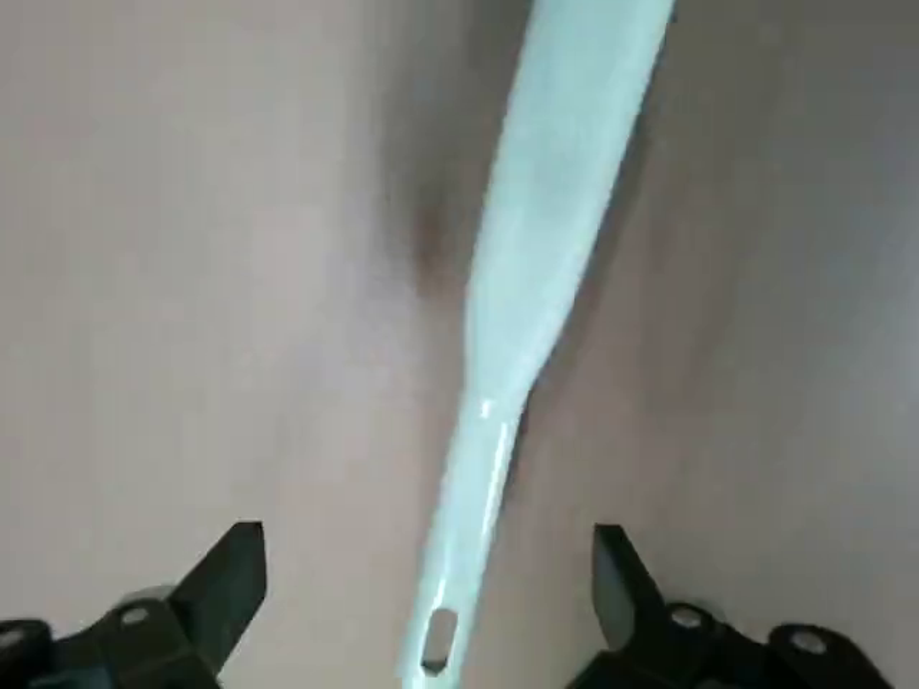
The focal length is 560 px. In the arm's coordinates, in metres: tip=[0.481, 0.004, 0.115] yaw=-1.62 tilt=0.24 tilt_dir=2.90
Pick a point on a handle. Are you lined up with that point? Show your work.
Handle: at (490, 431)
Going straight down, the gripper lands at: (451, 421)
Offset right in the image ≈ 0.015 m
Offset up in the image ≈ 0.001 m
Image right, in the arm's axes = (cos(yaw), sin(yaw)) = (cos(-1.62), sin(-1.62)) = (-0.049, -0.999)
Image up, in the arm's axes = (-sin(yaw), cos(yaw)) = (0.999, -0.049)
Move = offset right · image right + offset up · image up = 0.015 · (-0.049, -0.999) + 0.001 · (0.999, -0.049) = (0.000, -0.015) m
Target = tip + move = (0.481, 0.004) + (0.000, -0.015) = (0.481, -0.011) m
Length of the move = √(0.000² + (-0.015)²) = 0.015 m
Lined up (within 0.02 m)? 0.015 < 0.02, so yes
